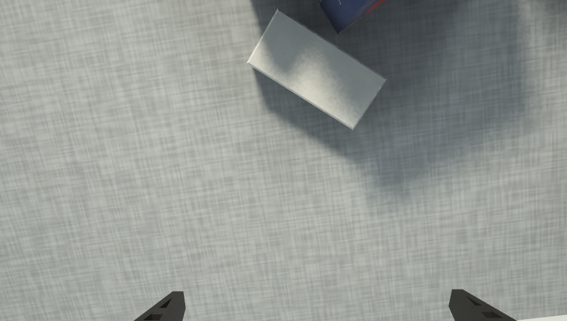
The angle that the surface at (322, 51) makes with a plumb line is 90°.
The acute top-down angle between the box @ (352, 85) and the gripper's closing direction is 32°.
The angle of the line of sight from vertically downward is 12°.
